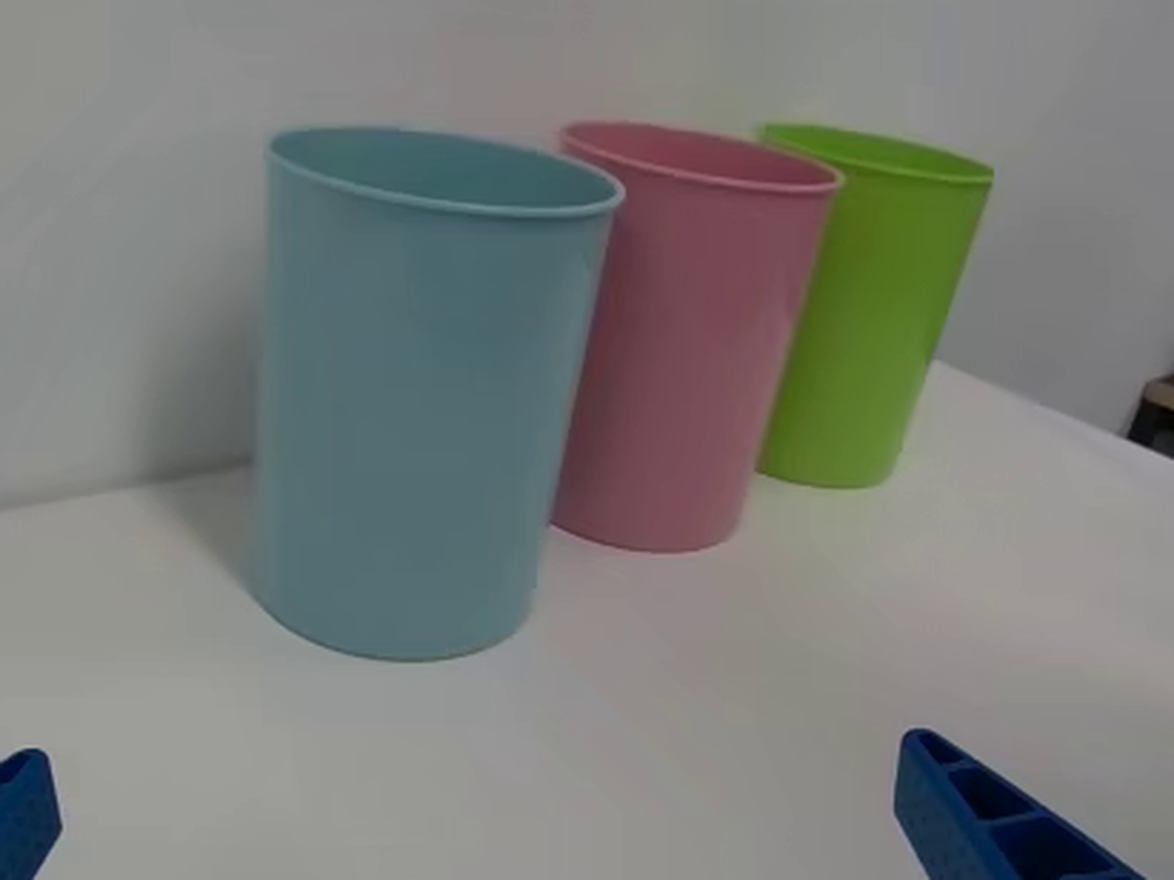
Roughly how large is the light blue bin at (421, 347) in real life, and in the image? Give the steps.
Actual size ~ 26.5 cm
Opposite edges: (389, 655), (449, 138)
Apparent size = sqrt((449 - 389)**2 + (655 - 138)**2) = 520 px
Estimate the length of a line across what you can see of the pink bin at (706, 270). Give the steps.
Actual size ~ 26.5 cm
Opposite edges: (695, 547), (701, 133)
Apparent size = sqrt((701 - 695)**2 + (547 - 133)**2) = 414 px
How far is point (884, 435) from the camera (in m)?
0.773
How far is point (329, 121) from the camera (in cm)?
62.8
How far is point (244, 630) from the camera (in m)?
0.549
